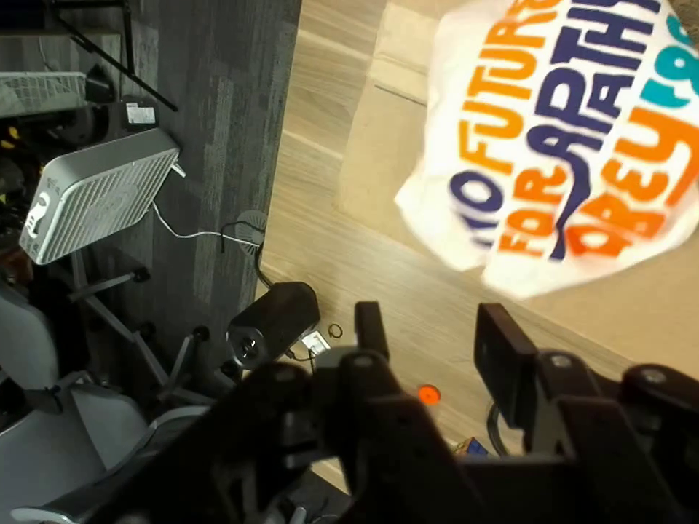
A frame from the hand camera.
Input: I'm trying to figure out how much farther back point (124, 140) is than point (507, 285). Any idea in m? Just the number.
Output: 1.42
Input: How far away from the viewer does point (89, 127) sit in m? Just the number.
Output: 2.20
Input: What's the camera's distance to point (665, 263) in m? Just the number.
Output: 0.46
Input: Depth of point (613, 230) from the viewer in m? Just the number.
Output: 0.42
